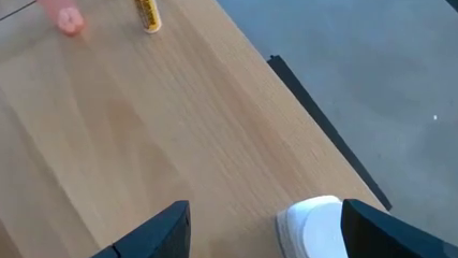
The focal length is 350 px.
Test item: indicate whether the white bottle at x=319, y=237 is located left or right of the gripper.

Right.

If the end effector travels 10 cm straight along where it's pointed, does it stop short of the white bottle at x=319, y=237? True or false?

False.

